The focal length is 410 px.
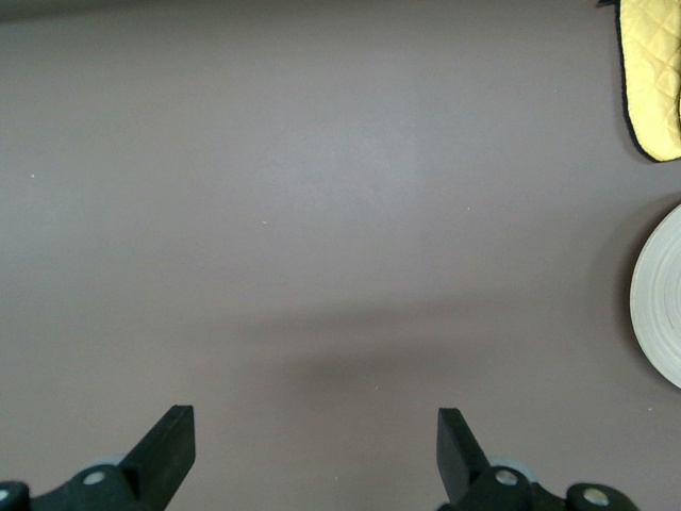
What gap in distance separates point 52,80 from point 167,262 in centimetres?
29.4

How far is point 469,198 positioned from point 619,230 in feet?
0.684

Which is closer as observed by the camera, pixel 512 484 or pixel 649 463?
pixel 512 484

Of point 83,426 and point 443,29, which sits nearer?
point 443,29

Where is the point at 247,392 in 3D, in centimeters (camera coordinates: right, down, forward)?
(-13.9, 19.0, 59.3)

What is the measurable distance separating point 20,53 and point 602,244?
835 millimetres

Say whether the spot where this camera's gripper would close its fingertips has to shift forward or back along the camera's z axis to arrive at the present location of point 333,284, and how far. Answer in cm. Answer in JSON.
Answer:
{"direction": "forward", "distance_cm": 40.7}

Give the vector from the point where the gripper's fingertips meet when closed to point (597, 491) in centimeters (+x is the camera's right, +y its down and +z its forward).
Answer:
(7.0, -0.8, -6.8)

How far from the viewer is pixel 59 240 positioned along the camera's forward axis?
1.912ft

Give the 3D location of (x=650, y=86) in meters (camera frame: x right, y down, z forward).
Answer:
(0.390, -0.220, 0.520)

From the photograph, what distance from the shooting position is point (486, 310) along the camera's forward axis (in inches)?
22.38

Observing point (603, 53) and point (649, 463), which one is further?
point (649, 463)

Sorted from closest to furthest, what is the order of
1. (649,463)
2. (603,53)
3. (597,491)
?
(597,491) < (603,53) < (649,463)

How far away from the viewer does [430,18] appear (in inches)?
21.14

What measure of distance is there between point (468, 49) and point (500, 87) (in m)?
0.066

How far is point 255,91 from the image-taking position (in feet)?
1.816

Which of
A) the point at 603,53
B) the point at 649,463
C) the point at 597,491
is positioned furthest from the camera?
the point at 649,463

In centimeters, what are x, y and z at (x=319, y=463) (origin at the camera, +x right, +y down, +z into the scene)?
(-3.5, 29.7, 59.8)

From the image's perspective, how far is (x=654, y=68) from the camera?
51.9cm

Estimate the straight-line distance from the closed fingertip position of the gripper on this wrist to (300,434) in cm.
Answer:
47.4

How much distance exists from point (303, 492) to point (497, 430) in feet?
0.970

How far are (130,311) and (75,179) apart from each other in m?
0.201

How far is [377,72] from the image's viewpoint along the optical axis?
1.790 feet

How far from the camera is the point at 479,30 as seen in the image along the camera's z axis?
536mm

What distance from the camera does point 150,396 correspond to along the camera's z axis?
599 millimetres

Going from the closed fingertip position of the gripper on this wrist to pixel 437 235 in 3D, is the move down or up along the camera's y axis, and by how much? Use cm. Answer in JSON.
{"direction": "up", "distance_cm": 9.5}

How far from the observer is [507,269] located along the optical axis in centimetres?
56.3
